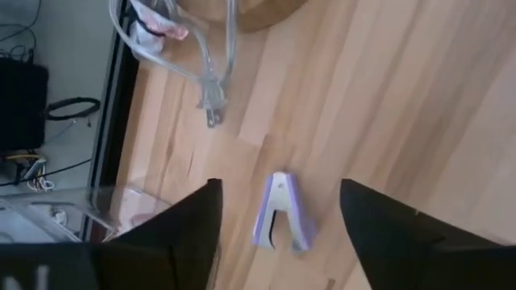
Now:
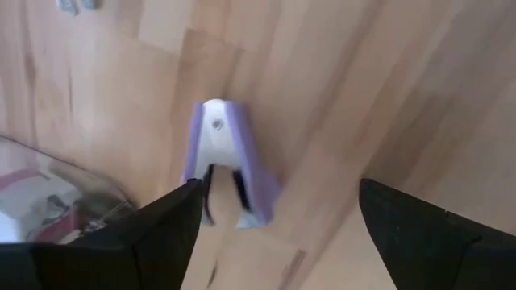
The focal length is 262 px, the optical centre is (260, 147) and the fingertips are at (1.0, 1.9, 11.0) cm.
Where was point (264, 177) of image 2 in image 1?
[307, 220]
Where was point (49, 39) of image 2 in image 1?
[186, 135]
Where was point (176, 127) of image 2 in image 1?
[252, 189]
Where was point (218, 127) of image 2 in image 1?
[281, 187]
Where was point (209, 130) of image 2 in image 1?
[275, 189]
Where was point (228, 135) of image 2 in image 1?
[286, 192]
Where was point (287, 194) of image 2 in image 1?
[321, 234]
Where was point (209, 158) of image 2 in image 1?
[274, 206]
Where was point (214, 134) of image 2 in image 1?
[278, 191]
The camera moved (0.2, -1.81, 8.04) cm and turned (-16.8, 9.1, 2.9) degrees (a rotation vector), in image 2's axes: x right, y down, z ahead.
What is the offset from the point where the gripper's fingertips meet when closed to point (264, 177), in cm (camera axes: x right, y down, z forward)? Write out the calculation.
In image 1: (307, 220)
Lens distortion: small
With the camera's turn undone = (307, 220) rotated by (16.8, -9.1, -2.9) degrees = (265, 139)
Parallax in y = 139 − 177 = -38 px
Pixels from centre = 139 − 147 = -8 px
Depth = (focal length × move down − pixels from centre × move ahead) / parallax = (262 × (-1.81) − (-8) × 8.04) / (-38) = (-474.22 − (-64.32)) / (-38) = -409.9 / (-38) = 10.8 cm
Right of the camera = (x − centre x) × depth / focal length = (264 − 260) × 10.8 / 262 = 0.2 cm
Down from the camera = (y − centre y) × depth / focal length = (177 − 147) × 10.8 / 262 = 1.2 cm
Offset = (right, down, depth) − fingertips = (0.2, 1.2, 10.8) − (1.0, 1.9, 11.0) = (-0.8, -0.7, -0.2) cm
Is that point where the fingertips would close? yes
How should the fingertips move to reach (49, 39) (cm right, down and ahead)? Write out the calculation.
In image 1: (186, 135)
Lens distortion: small
With the camera's turn undone = (186, 135) rotated by (16.8, -9.1, -2.9) degrees = (130, 57)
Parallax in x = 130 − 49 = 81 px
Pixels from centre = 130 − 260 = -130 px
Depth = (focal length × move right − pixels from centre × move ahead) / parallax = (262 × 0.2 − (-130) × 8.04) / 81 = (52.4 − (-1045.2)) / 81 = 1097.6 / 81 = 13.6 cm
Right of the camera ≈ -11.1 cm
Down from the camera ≈ -5.7 cm
Offset = (right, down, depth) − fingertips = (-11.1, -5.7, 13.6) − (1.0, 1.9, 11.0) = (-12.1, -7.6, 2.6) cm
Is that point where the fingertips would close? no
